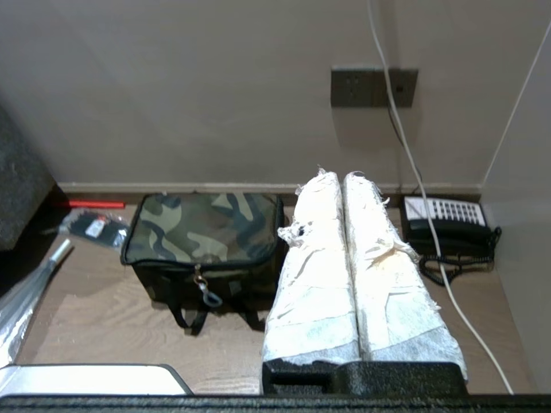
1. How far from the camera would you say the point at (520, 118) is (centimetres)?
~74.3 cm.
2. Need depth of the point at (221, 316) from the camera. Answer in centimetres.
~85.3 cm.
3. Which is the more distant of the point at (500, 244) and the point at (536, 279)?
The point at (500, 244).
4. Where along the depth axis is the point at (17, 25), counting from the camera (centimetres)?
~74.5 cm.
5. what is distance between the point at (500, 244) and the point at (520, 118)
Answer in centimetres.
~29.7 cm.
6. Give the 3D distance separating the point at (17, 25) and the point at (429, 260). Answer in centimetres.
~99.6 cm.
